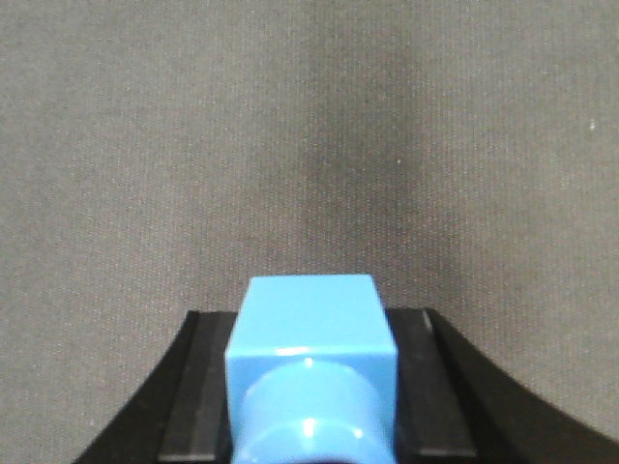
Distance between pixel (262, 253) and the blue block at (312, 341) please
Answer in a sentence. My estimate is 14.8 cm.
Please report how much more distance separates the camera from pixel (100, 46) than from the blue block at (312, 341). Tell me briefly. About 16.8 cm.
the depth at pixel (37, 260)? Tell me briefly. 23.8 cm, roughly.
